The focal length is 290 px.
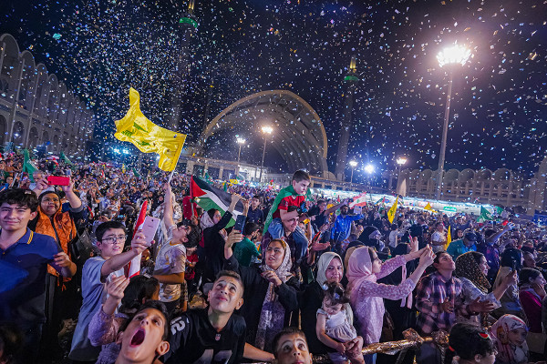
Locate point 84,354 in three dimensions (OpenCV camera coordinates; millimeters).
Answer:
(-1382, 1262, 2084)

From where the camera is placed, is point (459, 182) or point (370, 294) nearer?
point (370, 294)

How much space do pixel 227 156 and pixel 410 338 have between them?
57.4 m

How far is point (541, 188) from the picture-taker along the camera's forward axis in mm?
52250

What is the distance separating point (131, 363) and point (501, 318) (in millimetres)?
3374

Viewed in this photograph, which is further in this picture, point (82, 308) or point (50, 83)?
point (50, 83)

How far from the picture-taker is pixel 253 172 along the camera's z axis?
5762 cm

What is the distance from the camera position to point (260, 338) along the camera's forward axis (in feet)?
8.86

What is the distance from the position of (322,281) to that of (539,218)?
75.7ft

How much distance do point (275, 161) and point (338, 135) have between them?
58.2 feet

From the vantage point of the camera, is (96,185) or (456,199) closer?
(96,185)

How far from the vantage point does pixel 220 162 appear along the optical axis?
169 feet

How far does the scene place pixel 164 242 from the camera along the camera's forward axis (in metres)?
3.93

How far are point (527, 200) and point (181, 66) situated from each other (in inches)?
2730

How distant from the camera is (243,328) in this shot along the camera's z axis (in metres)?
2.19

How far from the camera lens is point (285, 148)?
201 feet

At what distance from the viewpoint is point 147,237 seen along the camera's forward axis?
2.52m

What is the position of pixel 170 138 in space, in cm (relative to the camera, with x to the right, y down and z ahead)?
(-184, -78, 511)

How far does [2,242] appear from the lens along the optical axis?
215 centimetres

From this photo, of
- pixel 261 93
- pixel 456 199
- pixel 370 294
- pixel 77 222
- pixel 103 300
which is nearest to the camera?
pixel 103 300

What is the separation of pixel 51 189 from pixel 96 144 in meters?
62.3

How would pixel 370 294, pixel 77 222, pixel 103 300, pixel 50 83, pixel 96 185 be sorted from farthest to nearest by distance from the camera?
pixel 50 83 > pixel 96 185 > pixel 77 222 > pixel 370 294 > pixel 103 300

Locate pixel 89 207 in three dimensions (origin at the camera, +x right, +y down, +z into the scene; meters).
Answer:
(-4.35, 0.59, 6.75)
